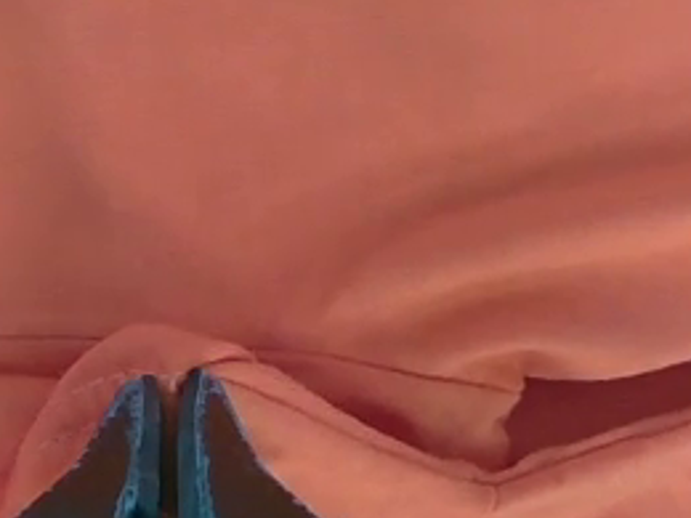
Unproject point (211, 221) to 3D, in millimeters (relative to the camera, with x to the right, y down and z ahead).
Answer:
(-22, -6, 168)

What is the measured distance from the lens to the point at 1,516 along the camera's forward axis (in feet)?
0.547

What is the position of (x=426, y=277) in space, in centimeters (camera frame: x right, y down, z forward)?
(1.3, 0.3, 17.6)

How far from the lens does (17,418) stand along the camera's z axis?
6.49 inches

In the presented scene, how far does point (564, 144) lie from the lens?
0.581ft

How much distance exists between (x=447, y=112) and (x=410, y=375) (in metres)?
0.045

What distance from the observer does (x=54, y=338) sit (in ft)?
0.552

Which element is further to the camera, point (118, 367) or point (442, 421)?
point (442, 421)

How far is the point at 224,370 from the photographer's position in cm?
16.6

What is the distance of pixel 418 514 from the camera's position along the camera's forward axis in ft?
0.619

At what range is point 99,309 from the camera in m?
0.169

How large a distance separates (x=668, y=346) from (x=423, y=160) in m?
0.055

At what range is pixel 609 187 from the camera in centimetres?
18.1

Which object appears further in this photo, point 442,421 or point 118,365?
point 442,421

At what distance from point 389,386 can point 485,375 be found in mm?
17

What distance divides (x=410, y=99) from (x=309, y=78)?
1.7 cm

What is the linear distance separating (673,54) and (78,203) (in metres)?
0.098

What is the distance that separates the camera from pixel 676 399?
7.75 inches

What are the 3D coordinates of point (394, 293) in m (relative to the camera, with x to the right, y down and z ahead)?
(0.008, 0.006, 0.176)

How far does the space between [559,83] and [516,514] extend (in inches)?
3.05
